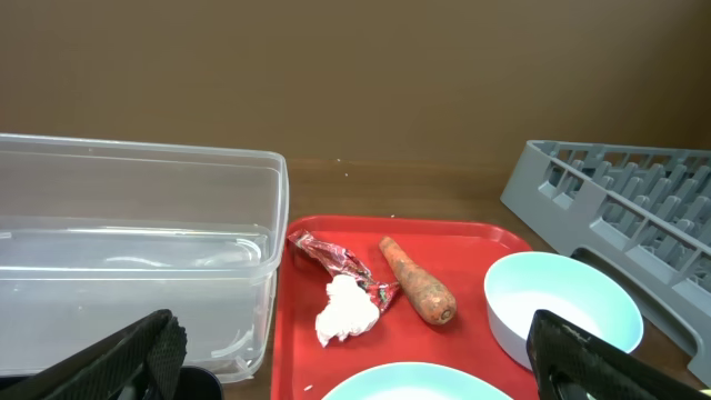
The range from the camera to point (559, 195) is 0.477 m.
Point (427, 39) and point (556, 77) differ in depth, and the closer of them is point (427, 39).
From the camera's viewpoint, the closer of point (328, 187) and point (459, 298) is point (459, 298).
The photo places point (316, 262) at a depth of 0.381 m.
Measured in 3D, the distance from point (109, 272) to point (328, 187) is 0.362 m.
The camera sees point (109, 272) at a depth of 0.197 m.
